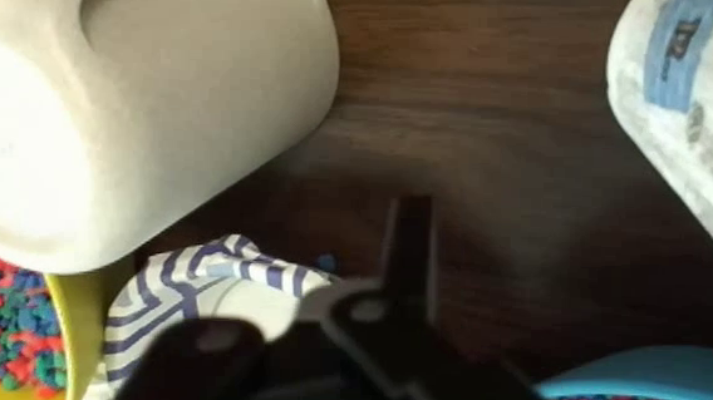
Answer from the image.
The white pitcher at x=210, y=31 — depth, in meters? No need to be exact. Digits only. 0.26
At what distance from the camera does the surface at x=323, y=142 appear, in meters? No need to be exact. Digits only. 0.33
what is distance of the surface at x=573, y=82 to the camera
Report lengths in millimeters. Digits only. 270
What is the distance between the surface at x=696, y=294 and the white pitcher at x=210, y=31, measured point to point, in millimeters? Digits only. 166
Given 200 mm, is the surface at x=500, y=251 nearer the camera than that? no
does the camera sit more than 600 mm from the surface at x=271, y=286 no
